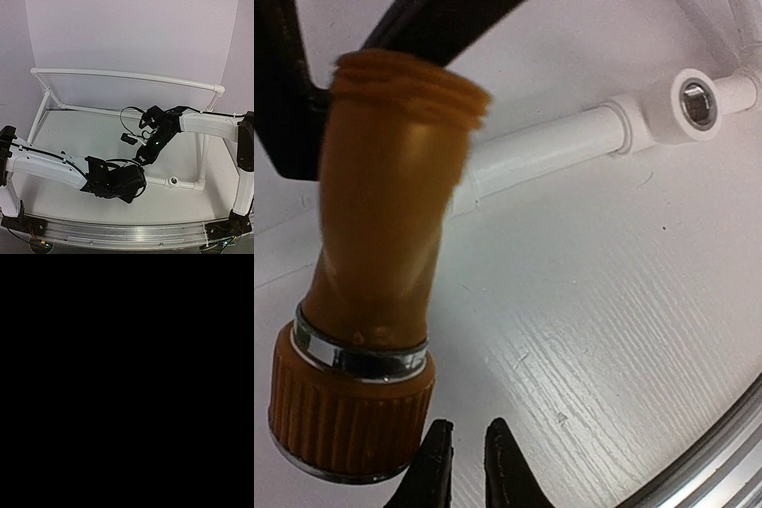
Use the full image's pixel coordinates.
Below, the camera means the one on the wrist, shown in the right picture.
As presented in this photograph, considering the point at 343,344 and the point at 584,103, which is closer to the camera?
the point at 343,344

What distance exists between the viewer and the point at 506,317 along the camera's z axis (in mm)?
182

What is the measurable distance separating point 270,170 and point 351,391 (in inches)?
7.33

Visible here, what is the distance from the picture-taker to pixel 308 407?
58 millimetres

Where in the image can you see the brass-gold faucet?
(381, 244)

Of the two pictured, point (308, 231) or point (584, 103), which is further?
point (584, 103)

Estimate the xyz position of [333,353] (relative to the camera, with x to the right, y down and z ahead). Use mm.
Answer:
(-32, 19, 60)

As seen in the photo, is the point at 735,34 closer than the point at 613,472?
No

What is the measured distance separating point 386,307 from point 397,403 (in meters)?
0.020

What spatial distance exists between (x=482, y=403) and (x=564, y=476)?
6.4cm

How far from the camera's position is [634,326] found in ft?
0.616

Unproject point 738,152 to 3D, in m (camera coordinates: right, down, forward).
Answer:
(0.168, -0.071, 0.217)

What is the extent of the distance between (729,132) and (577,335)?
18.3 cm

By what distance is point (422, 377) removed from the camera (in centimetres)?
6.9

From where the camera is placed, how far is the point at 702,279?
0.197 m

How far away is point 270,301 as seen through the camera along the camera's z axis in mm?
170

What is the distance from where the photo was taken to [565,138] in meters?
0.176

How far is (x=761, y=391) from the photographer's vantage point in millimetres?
184
